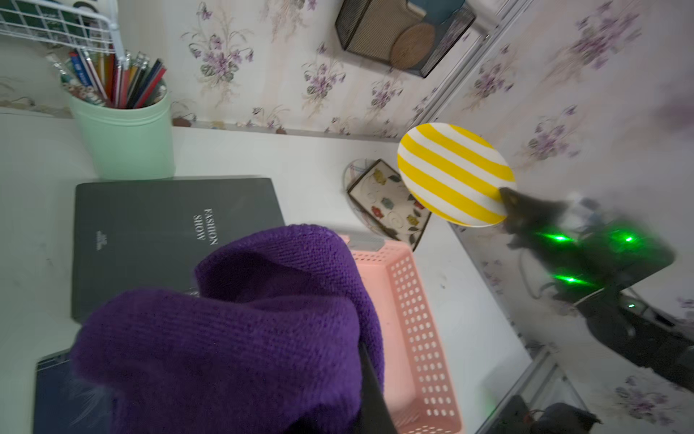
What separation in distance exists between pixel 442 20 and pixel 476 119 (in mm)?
355

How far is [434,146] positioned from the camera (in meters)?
0.544

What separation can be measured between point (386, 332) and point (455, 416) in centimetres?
15.2

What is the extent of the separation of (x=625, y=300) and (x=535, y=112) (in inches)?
20.19

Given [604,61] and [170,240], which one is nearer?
[170,240]

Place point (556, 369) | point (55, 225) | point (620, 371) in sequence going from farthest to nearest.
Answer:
point (556, 369) → point (620, 371) → point (55, 225)

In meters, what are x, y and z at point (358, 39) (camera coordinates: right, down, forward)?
(0.030, -0.310, 0.460)

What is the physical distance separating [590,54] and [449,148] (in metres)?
0.391

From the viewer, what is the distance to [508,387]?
546 millimetres

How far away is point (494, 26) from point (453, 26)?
24.0 cm

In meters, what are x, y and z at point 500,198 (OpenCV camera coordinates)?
(0.319, -0.029, 0.491)

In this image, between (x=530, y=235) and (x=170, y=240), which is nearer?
(x=170, y=240)

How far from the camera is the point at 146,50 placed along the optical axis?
424 mm

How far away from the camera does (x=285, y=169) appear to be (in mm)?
575

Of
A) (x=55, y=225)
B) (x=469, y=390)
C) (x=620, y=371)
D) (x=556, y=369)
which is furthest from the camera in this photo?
(x=556, y=369)

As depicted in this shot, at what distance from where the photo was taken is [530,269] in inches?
27.34

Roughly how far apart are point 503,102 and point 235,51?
2.349 ft

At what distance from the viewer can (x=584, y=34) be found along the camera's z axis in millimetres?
564

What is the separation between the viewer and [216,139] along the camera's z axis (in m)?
0.529

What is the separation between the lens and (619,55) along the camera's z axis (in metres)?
0.525

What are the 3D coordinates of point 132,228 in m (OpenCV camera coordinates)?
(-0.288, 0.019, 0.333)

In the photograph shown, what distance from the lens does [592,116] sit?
0.568m

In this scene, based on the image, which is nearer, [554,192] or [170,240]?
[170,240]
